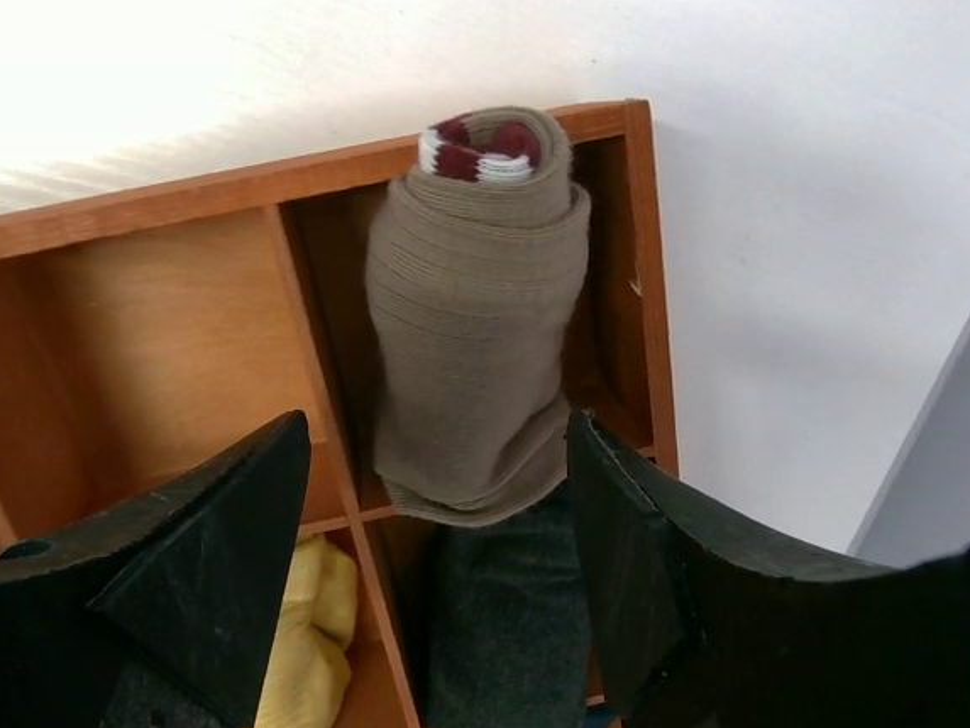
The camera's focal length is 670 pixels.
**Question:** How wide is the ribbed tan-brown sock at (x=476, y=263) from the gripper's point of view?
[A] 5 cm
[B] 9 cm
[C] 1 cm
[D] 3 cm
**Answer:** A

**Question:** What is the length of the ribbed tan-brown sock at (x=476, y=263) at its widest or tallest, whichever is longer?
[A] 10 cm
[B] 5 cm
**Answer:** A

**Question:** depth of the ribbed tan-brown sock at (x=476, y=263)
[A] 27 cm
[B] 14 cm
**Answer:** B

